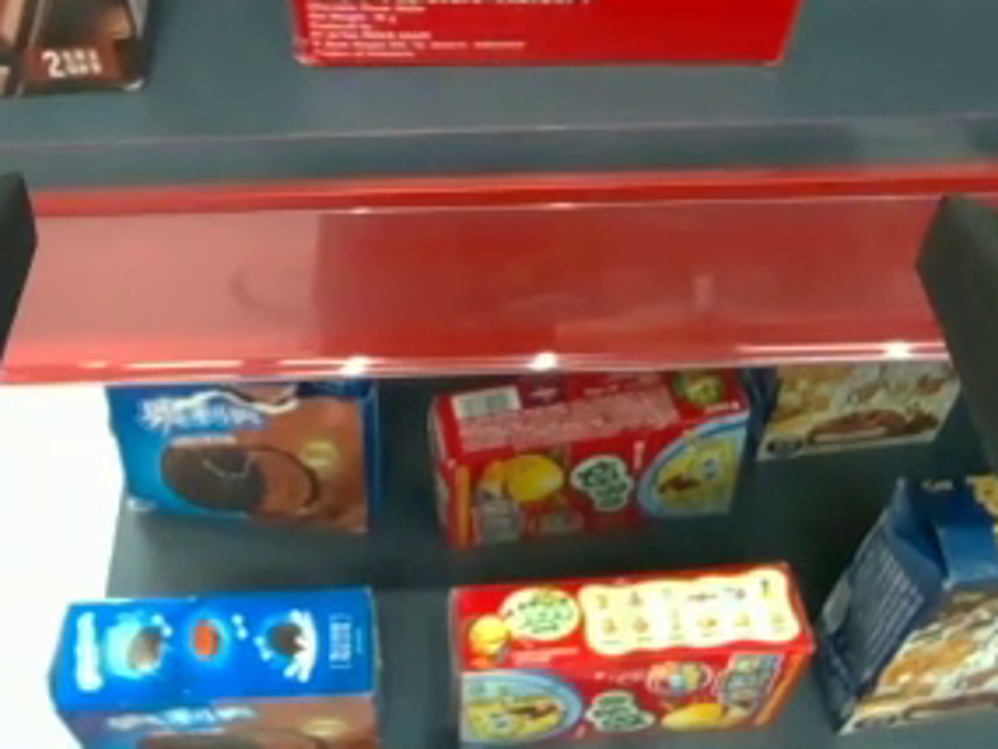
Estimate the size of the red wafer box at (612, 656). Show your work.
Actual size: about 14.4 cm
Edges: (459, 668), (812, 642)
Size in the image = sqrt((812 - 459)^2 + (668 - 642)^2) = 354 px
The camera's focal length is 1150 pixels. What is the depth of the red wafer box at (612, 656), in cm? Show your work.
Distance from the camera = focal length * actual size / size in the image = 1150 * 14.4 / 354 = 46.8 cm
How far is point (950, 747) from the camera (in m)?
0.50
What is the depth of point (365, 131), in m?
0.22
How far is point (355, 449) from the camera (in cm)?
55.0
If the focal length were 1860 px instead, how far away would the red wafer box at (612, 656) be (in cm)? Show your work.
Distance from the camera = focal length * actual size / size in the image = 1860 * 14.4 / 354 = 75.7 cm
